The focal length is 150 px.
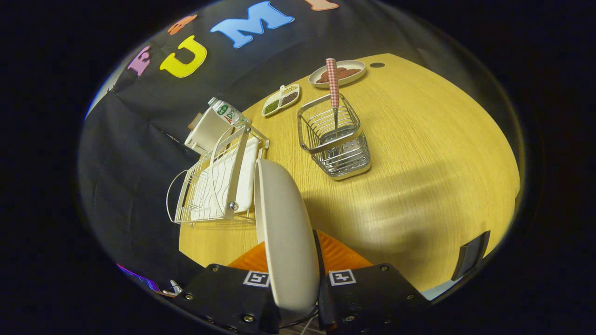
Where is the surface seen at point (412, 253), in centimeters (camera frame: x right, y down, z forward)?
(13.8, 11.6, 12.7)

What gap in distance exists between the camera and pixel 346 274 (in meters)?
0.06

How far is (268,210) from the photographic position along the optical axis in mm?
86

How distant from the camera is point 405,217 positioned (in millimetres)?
158

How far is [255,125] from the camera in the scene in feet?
1.71

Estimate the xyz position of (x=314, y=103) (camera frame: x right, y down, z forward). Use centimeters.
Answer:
(1.9, -12.0, 20.4)

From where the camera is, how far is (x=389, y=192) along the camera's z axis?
0.615ft

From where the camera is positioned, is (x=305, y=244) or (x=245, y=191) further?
(x=245, y=191)

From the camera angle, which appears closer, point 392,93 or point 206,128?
point 392,93

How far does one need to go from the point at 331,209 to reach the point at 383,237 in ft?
0.31

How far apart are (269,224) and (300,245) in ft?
0.07

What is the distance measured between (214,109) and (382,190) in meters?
0.55

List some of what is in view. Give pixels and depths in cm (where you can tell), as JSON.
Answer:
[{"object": "wire basket", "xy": [335, 139]}, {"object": "white wire dish rack", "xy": [216, 181]}, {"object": "wooden table", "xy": [419, 163], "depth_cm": 17.8}, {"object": "bottle", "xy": [226, 113], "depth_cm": 44.4}, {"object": "small divided dish", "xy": [281, 100], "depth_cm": 47.7}, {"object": "white plate", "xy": [284, 223], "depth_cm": 8.4}]

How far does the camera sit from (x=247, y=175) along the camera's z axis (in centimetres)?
34.9

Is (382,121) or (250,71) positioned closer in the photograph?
(382,121)

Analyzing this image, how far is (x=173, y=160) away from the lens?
766 millimetres

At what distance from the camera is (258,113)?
0.57 m

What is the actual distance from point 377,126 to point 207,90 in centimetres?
87.0
